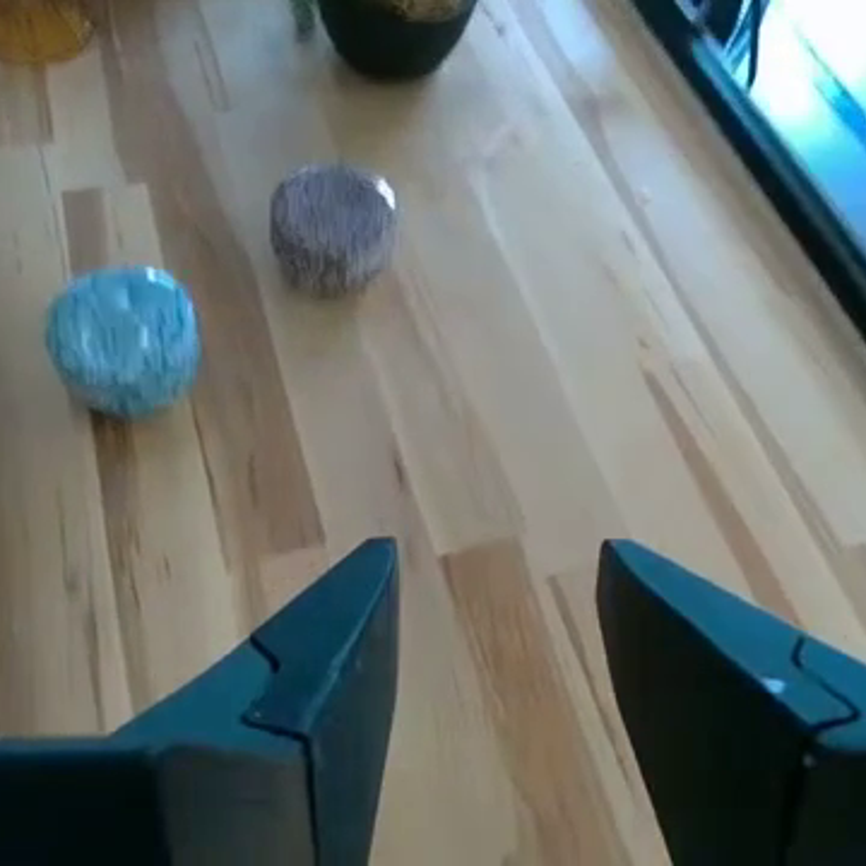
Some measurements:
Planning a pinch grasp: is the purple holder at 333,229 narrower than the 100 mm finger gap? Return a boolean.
True

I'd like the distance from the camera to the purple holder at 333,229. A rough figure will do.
Looks like 38 cm.

